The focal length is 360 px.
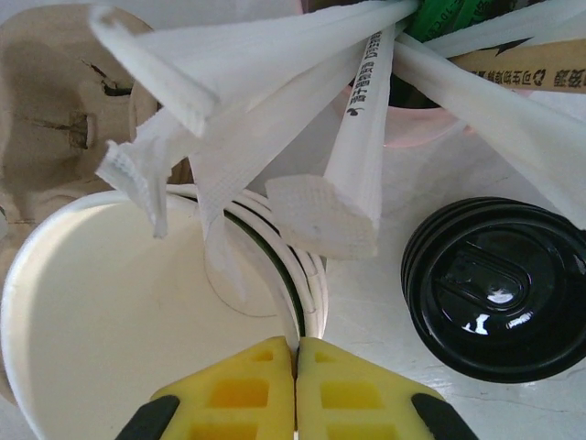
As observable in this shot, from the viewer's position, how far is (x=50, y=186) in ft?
0.653

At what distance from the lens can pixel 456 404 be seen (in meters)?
0.236

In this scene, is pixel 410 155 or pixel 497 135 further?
pixel 410 155

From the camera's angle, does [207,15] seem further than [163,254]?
Yes

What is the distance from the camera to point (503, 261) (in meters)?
0.194

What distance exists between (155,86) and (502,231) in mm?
192

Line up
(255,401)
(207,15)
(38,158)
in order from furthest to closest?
(207,15), (38,158), (255,401)

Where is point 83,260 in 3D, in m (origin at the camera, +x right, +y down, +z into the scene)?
(-0.063, 0.012, 0.110)

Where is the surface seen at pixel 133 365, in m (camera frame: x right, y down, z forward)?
(-0.056, 0.052, 0.129)

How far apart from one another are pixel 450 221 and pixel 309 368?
0.432ft

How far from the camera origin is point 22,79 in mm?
187

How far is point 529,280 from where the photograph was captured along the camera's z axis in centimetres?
19.3

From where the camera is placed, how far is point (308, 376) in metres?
0.069

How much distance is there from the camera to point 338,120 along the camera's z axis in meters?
0.234

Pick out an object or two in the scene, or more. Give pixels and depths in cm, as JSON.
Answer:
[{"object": "top cup", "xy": [110, 312], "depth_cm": 12.5}, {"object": "cups", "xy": [494, 284], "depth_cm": 19.7}]

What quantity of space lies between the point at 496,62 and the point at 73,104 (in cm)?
21.2

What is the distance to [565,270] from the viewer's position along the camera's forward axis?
0.179m

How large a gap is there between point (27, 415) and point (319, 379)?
8.9 cm
